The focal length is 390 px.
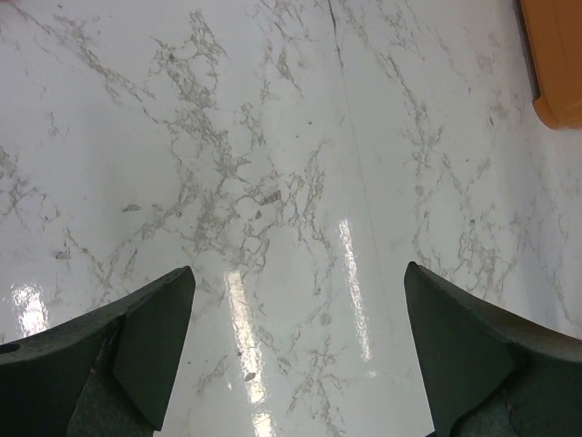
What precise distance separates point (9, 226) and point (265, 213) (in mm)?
203

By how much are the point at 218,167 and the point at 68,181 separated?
0.398 ft

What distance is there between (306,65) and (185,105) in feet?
0.46

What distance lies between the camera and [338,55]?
434 millimetres

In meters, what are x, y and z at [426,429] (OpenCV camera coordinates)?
(0.157, 0.244, 0.441)

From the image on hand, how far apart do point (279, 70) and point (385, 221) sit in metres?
0.20

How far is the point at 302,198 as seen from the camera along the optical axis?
0.40 m

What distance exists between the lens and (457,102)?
510 millimetres

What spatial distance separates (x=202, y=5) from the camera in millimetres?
370

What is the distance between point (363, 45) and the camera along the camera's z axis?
0.45m

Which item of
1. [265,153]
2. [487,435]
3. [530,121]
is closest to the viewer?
[487,435]

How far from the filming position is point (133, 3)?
0.34m

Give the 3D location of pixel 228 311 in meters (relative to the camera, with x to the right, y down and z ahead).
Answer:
(-0.057, 0.084, 0.355)

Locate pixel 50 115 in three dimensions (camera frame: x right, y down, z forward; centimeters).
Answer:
(-18.8, -8.0, 30.9)

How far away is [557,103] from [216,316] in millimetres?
556

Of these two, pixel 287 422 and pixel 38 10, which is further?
pixel 287 422

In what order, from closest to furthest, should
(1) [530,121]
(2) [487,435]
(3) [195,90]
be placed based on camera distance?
(2) [487,435], (3) [195,90], (1) [530,121]

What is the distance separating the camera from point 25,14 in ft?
1.01

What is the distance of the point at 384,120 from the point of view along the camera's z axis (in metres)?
0.45

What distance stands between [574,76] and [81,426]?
2.162 feet

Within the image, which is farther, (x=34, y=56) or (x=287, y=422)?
(x=287, y=422)

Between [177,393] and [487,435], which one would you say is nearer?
[487,435]

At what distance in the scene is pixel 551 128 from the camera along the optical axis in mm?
597
